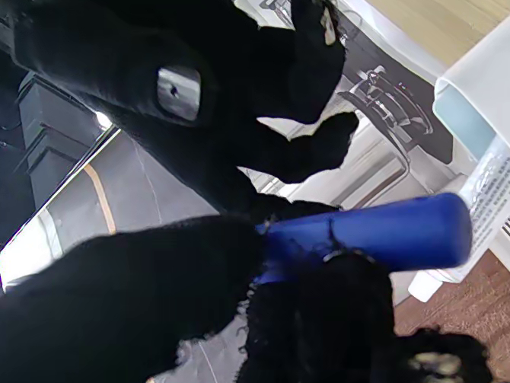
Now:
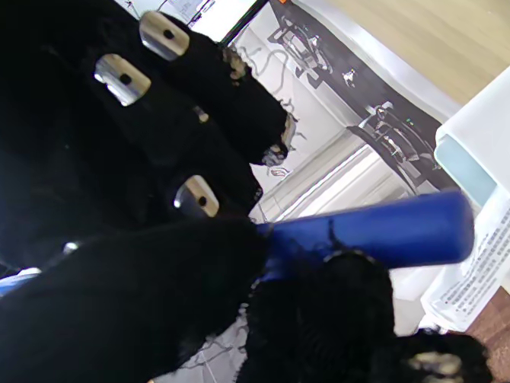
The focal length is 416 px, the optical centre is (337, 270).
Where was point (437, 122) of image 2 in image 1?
[429, 84]
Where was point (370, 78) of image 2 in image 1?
[362, 43]
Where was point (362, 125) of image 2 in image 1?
[353, 90]
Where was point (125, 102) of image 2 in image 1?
moved
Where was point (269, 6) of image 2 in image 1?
out of view
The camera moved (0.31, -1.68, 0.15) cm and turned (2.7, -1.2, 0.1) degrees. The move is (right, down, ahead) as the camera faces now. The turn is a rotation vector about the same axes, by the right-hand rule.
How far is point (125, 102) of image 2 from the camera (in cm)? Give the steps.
In image 1: it moved, so can't triangulate
Depth by eye ≈ 12.6 cm
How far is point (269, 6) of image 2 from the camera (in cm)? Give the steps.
In image 1: out of view, so can't triangulate
Depth by eye ≈ 97.6 cm
